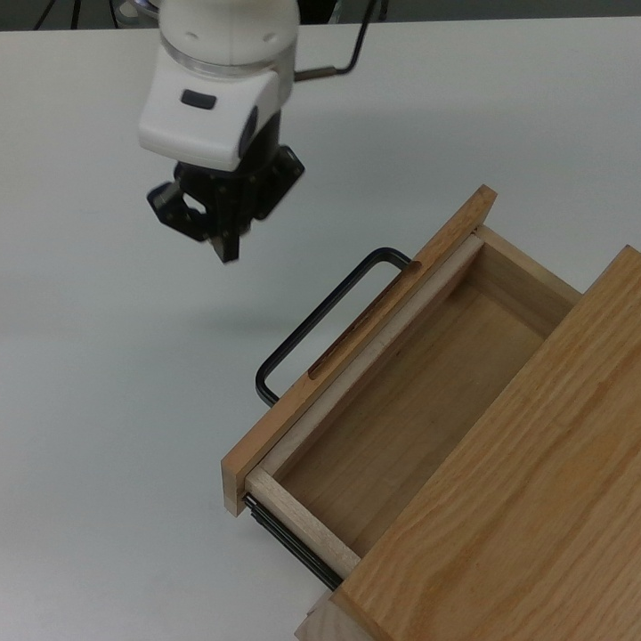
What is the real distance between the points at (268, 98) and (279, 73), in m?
0.017
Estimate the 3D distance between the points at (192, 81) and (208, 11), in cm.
4.6
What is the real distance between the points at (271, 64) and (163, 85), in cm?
6.7
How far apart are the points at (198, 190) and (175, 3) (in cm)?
15.9
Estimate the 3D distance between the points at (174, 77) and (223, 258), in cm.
21.9
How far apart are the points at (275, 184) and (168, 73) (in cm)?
16.9
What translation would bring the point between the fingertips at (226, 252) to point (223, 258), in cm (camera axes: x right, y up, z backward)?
-0.3, -0.6, 0.9
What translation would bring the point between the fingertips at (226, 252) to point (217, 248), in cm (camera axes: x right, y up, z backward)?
-0.7, 0.1, 2.1
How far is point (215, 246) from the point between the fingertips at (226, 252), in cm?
2.7
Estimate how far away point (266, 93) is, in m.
0.489
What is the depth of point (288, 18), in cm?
47.2
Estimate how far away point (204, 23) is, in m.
0.456
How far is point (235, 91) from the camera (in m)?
0.478
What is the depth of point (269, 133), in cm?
54.2
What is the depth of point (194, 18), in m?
0.456
